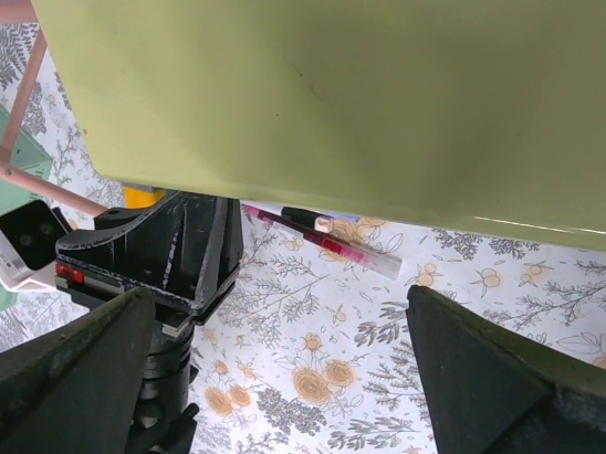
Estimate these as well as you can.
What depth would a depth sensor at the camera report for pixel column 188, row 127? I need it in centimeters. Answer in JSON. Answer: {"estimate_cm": 18.2}
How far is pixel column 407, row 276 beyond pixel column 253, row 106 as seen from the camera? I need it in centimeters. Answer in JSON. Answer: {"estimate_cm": 21.2}
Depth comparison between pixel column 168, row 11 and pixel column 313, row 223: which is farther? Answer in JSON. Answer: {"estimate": "pixel column 313, row 223"}
